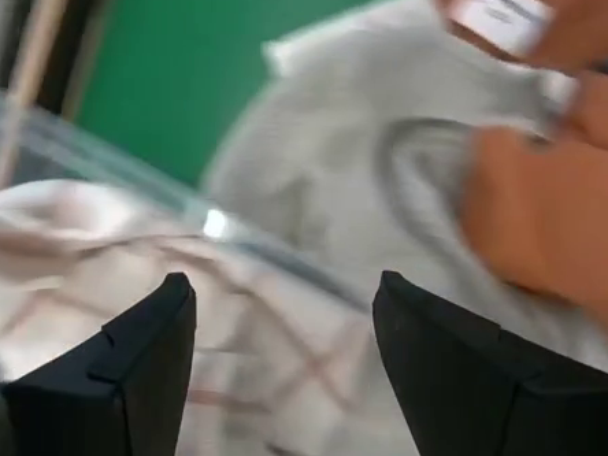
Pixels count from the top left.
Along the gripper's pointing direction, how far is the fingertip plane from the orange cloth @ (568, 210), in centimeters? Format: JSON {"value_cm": 10.7}
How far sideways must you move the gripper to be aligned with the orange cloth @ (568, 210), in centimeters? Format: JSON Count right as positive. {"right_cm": 14.9}
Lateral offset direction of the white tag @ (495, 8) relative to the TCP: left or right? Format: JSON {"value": "right"}
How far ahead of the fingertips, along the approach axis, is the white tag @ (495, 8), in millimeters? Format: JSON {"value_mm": 211}
